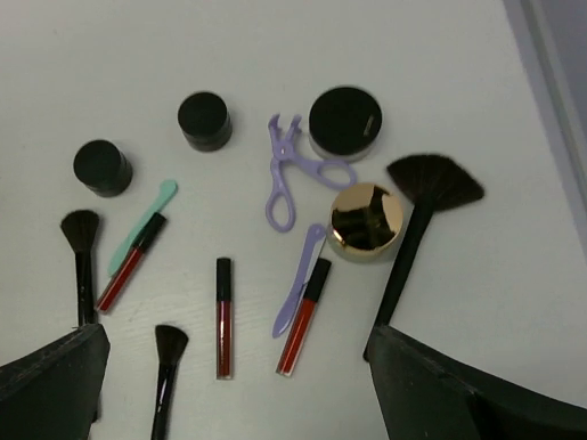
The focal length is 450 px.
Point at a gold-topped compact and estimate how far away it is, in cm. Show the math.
Location: (366, 220)
Edges: (356, 260), (375, 184)
Span in pixels = √((375 − 356)² + (260 − 184)²) = 78 px
Physical span ≈ 6.2 cm
Distance = focal length × physical span / span in pixels = 450 × 6.2 / 78 = 35.8 cm
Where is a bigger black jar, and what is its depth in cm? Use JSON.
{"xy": [345, 121], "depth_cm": 38.4}
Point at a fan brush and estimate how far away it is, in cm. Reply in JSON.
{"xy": [416, 234], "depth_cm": 37.2}
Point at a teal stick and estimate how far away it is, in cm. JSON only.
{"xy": [166, 190], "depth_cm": 41.6}
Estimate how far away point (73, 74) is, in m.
0.458
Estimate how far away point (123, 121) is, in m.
0.440
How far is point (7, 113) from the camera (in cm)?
46.0
